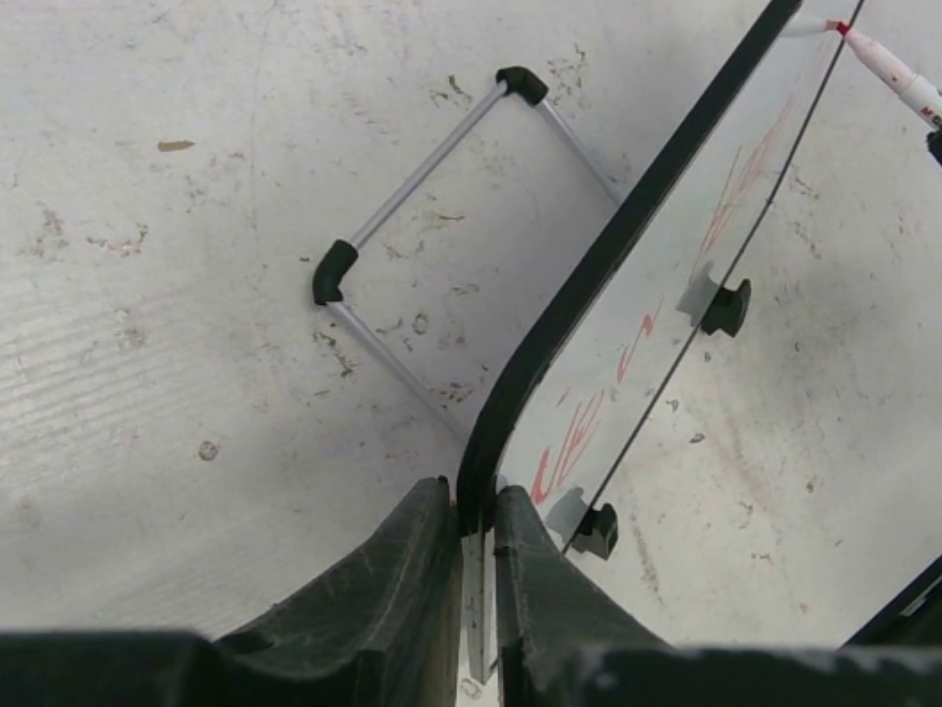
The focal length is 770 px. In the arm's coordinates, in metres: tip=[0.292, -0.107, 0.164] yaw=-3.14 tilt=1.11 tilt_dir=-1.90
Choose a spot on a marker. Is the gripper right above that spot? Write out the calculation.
Marker: pixel (907, 81)
Going straight down, the gripper lands at: (253, 500)
Gap right in the picture ~ 0.184 m
Gap up in the picture ~ 0.152 m
Picture right, in the arm's axes = (cos(yaw), sin(yaw)) = (cos(-3.14), sin(-3.14)) = (-1.000, -0.002)
Picture up, in the arm's axes = (-sin(yaw), cos(yaw)) = (0.002, -1.000)
Move = gap right * picture right + gap up * picture up = 0.184 * (-1.000, -0.002) + 0.152 * (0.002, -1.000) = (-0.184, -0.152) m
New position = tip + move = (0.292, -0.107) + (-0.184, -0.152) = (0.108, -0.259) m
Length of the move = sqrt((-0.184)**2 + (-0.152)**2) = 0.239 m
Lined up (within 0.02 m)? 0.239 >= 0.02, so no
